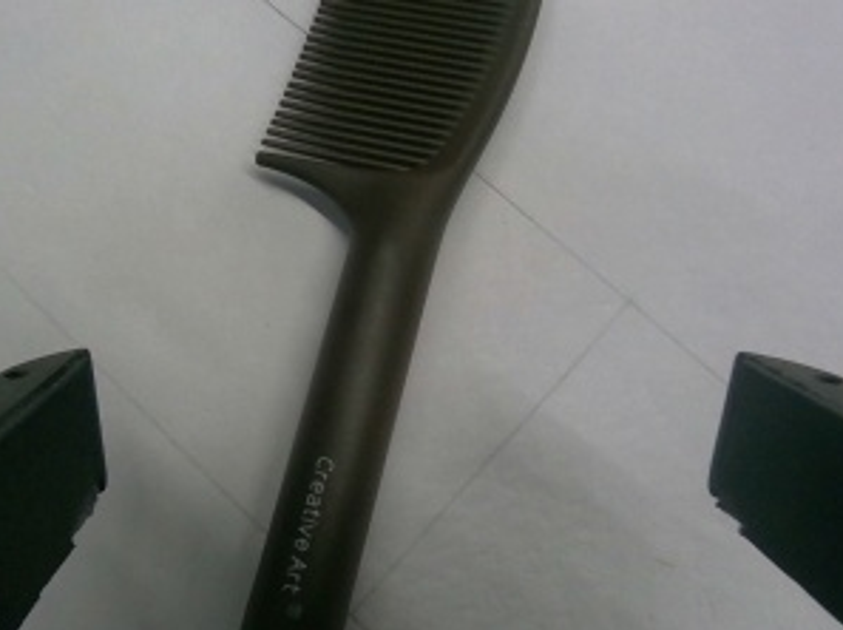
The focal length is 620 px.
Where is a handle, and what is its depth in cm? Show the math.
Position in the image: (296, 614)
Edge pixels: (296, 444), (381, 466)
Size in the image = √((381 − 296)² + (466 − 444)²) = 88 px
Real size ≈ 1.7 cm
Distance from the camera = focal length × real size ÷ size in the image = 620 × 1.7 ÷ 88 = 12.0 cm
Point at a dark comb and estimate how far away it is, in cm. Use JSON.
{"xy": [410, 63], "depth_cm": 14.2}
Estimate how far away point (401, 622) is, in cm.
13.0
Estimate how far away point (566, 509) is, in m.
0.133
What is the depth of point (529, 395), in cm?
13.7
